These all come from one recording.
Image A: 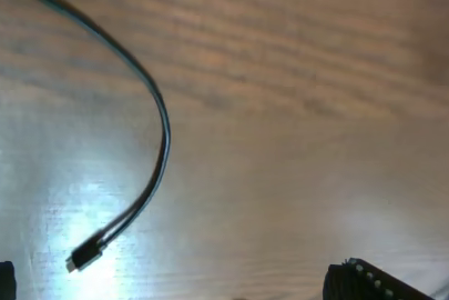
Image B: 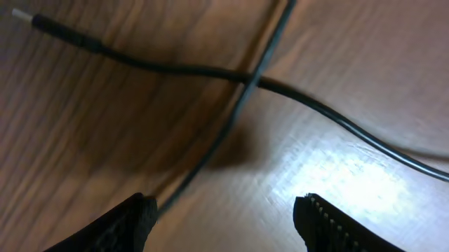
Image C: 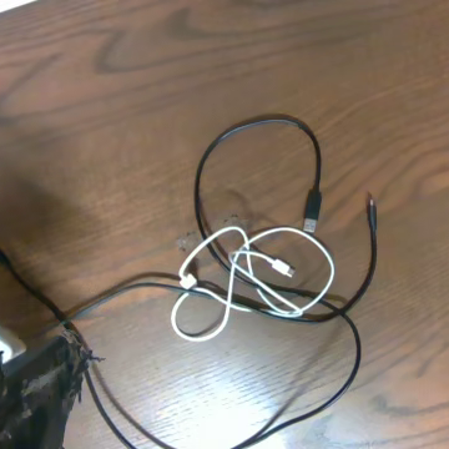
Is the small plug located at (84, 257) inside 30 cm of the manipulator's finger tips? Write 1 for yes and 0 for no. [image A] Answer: 1
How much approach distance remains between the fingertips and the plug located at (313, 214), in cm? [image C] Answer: 32.7 cm.
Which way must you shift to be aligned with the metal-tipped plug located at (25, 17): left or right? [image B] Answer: Left.
